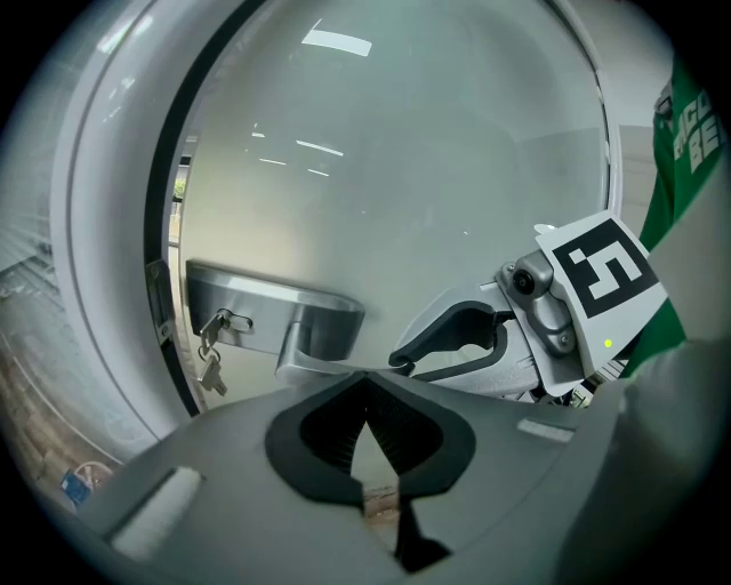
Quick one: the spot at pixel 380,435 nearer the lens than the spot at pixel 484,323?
Yes.
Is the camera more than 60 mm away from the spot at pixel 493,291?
Yes.
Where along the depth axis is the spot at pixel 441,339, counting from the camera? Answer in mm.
132 mm.
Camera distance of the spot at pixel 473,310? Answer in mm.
122 mm.
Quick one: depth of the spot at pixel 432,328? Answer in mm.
129 mm.
